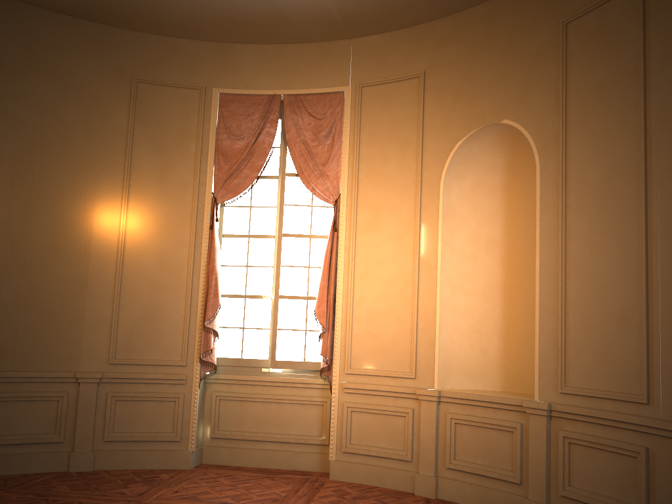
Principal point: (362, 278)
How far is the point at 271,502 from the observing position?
4542mm

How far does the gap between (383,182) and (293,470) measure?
290cm

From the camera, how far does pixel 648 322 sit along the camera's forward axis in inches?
142

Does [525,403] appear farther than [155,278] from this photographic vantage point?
No

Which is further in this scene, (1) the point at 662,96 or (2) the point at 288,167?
(2) the point at 288,167

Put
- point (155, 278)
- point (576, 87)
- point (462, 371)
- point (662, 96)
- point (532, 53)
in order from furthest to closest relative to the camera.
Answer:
point (155, 278) → point (462, 371) → point (532, 53) → point (576, 87) → point (662, 96)

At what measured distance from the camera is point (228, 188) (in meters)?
5.79

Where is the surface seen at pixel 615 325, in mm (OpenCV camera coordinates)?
(1671, 310, 3844)

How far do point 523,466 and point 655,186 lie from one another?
2217 mm

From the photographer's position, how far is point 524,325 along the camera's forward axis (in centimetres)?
499

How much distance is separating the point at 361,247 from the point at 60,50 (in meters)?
3.40

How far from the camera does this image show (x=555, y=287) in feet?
14.1

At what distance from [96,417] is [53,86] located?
311 centimetres

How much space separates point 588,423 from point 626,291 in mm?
941

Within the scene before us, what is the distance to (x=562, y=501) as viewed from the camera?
161 inches

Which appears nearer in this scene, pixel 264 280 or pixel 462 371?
pixel 462 371

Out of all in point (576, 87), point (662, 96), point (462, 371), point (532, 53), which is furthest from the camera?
point (462, 371)

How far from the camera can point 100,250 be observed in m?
5.53

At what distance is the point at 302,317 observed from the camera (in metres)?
5.77

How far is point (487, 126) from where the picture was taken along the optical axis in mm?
4962

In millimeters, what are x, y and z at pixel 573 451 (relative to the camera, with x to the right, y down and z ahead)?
(1470, 1200, 4055)

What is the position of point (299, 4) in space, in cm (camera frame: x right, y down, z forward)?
(-57, -247, 524)

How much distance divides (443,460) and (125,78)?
15.4 ft
